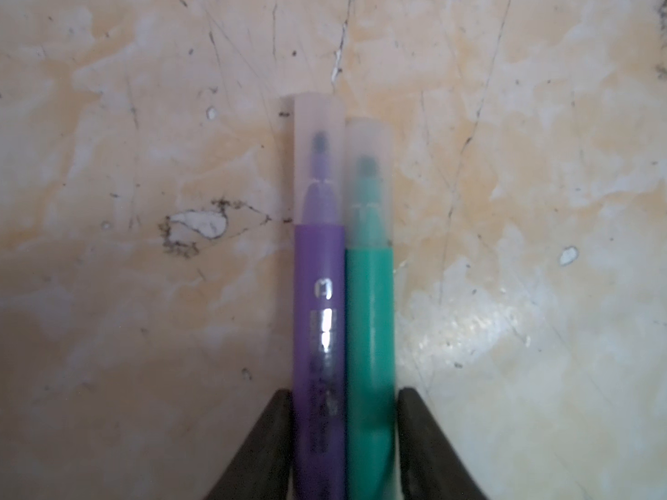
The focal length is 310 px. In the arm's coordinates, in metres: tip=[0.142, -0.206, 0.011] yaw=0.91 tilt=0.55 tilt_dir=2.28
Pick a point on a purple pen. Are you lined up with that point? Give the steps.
Purple pen: at (325, 489)
Spot straight below the gripper: (344, 406)
Offset right in the image ~ -0.006 m
Offset up in the image ~ -0.015 m
Image right, in the arm's axes = (cos(yaw), sin(yaw)) = (cos(0.91), sin(0.91)) = (0.614, 0.790)
Image up, in the arm's axes = (-sin(yaw), cos(yaw)) = (-0.790, 0.614)
Move = offset right * image right + offset up * image up = -0.006 * (0.614, 0.790) + (-0.015) * (-0.790, 0.614) = (0.008, -0.014) m
Target = tip + move = (0.142, -0.206) + (0.008, -0.014) = (0.150, -0.220) m
Distance to move = sqrt(0.008**2 + (-0.014)**2) = 0.016 m
Lined up (within 0.02 m)? 0.016 < 0.02, so yes
